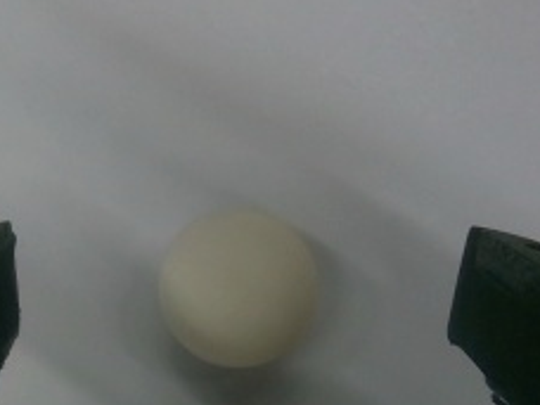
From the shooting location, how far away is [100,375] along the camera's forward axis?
0.461 feet

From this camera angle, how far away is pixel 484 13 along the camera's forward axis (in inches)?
8.13

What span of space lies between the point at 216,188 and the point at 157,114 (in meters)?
0.033

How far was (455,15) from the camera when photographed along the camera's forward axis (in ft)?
0.670

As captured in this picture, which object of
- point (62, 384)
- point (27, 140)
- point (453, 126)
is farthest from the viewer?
point (453, 126)

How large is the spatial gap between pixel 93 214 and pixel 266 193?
0.056 meters

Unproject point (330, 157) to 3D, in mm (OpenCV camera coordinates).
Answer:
(19, -15, 176)

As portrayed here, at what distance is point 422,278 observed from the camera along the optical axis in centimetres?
16.7

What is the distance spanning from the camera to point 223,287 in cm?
13.4

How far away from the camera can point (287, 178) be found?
171 millimetres

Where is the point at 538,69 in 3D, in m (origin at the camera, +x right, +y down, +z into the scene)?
(0.093, -0.046, 0.201)

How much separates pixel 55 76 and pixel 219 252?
0.088 meters

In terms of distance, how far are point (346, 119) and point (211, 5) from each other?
0.212 ft

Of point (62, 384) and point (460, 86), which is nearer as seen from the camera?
point (62, 384)

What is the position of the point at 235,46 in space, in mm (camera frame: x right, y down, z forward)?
(-13, -55, 185)

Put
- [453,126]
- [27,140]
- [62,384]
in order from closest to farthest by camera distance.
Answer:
[62,384], [27,140], [453,126]

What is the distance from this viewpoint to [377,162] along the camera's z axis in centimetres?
17.8

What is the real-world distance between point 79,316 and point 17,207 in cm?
4.1

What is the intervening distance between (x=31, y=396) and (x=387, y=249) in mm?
115

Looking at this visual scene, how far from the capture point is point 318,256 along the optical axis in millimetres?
164

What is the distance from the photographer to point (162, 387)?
14.3cm

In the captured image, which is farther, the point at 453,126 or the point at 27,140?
the point at 453,126

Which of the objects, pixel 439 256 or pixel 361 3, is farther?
pixel 361 3
